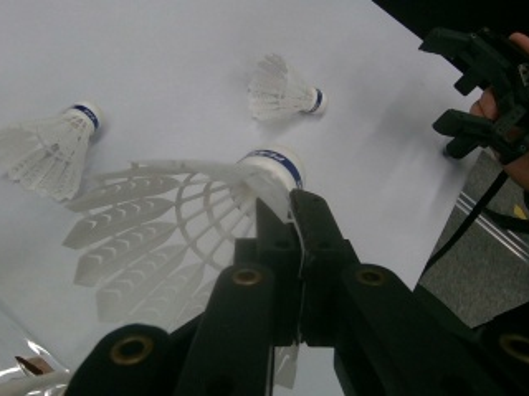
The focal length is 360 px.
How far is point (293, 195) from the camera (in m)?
0.124
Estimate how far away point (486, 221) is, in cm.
139.3
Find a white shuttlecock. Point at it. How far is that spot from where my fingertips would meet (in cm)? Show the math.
Where the fingertips would meet: at (286, 218), depth ≈ 11.2 cm
White shuttlecock: at (40, 146), depth ≈ 27.7 cm
Ahead = object depth − fingertip depth = 27.7 − 11.2 = 16.5 cm
Right of the fingertips ≈ -17.5 cm
Down from the fingertips ≈ -4.7 cm
Total distance = √(ahead² + right² + down²) = √(16.5² + (-17.5)² + (-4.7)²) = 24.5 cm
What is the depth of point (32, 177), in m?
0.266
